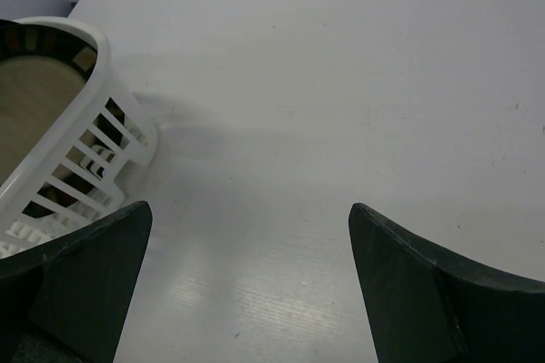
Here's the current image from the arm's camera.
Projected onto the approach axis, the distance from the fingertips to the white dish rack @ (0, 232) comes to 72mm.
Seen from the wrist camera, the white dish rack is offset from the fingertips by 225mm left.
